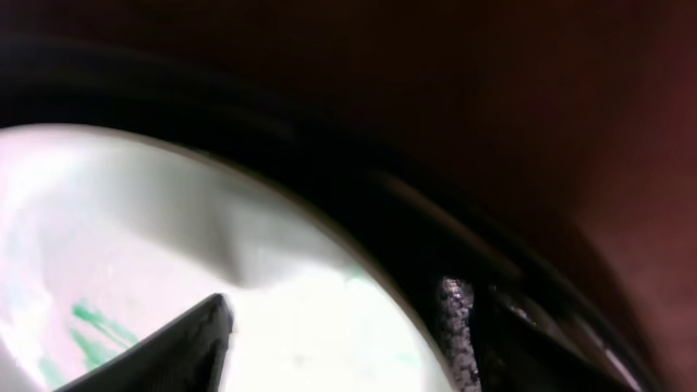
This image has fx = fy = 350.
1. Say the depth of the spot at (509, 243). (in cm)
8.9 cm
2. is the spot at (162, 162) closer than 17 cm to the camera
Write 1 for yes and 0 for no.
1
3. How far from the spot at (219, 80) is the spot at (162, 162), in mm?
34 mm
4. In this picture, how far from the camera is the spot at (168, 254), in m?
0.120 m
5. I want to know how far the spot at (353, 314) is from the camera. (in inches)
4.3 in
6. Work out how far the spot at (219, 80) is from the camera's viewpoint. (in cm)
9.0 cm
